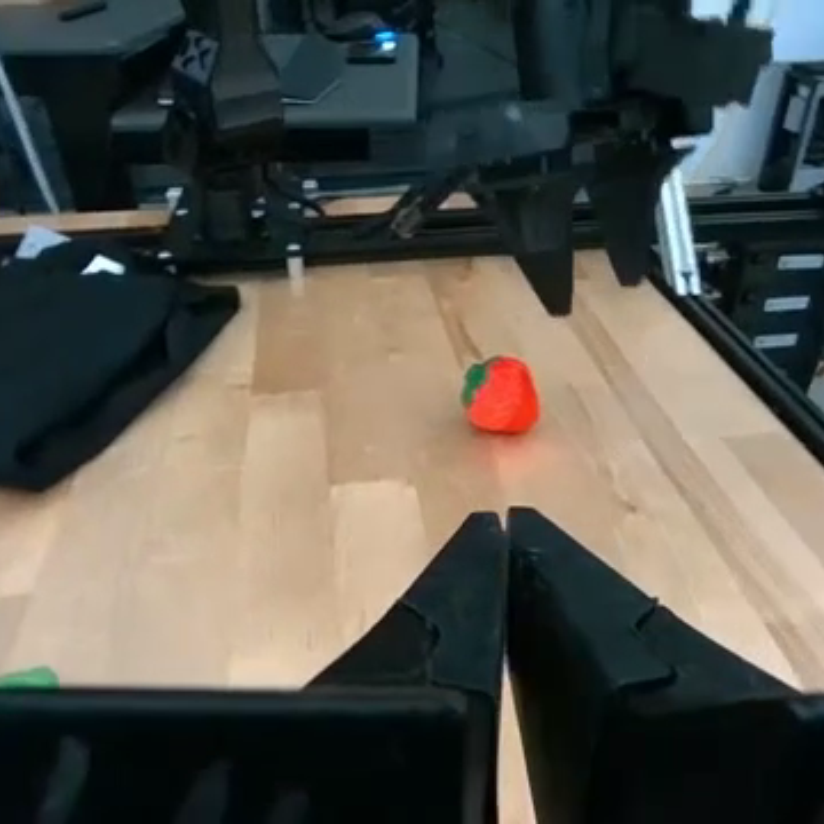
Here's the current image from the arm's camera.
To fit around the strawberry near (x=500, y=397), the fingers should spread 4.3 centimeters.
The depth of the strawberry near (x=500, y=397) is 43.0 centimeters.
